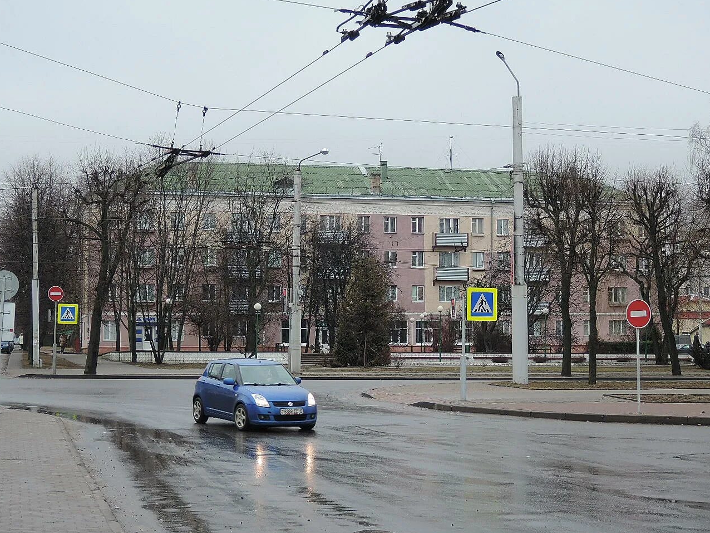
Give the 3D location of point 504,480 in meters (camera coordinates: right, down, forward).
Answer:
(1.96, 2.80, 13.00)

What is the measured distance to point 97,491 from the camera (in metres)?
11.8

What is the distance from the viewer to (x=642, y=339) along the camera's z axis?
256 ft

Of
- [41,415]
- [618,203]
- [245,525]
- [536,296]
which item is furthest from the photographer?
[536,296]

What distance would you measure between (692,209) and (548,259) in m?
8.69

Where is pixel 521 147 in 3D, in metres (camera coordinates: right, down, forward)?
(5.60, -3.98, 33.47)

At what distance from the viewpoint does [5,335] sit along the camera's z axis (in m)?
25.2

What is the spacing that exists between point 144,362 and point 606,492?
54.2 metres

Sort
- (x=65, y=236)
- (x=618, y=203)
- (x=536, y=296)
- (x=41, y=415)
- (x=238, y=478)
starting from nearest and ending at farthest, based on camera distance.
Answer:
(x=238, y=478)
(x=41, y=415)
(x=618, y=203)
(x=65, y=236)
(x=536, y=296)

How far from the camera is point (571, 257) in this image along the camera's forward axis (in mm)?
44011

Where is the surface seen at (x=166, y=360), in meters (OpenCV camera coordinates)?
(-11.65, 5.77, 61.75)

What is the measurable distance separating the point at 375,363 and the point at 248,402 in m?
37.0

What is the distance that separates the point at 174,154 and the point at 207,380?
8359 millimetres

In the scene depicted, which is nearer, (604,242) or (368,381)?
(368,381)

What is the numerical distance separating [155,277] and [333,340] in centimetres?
1452

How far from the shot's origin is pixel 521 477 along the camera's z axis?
1330 centimetres

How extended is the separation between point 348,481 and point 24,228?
55613 mm

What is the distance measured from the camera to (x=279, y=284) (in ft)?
260

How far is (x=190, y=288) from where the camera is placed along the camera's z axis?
231 ft

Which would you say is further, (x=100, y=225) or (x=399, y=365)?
(x=399, y=365)

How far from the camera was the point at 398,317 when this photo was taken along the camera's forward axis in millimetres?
74039

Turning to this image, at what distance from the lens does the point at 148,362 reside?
6240 centimetres

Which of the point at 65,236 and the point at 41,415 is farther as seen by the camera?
the point at 65,236
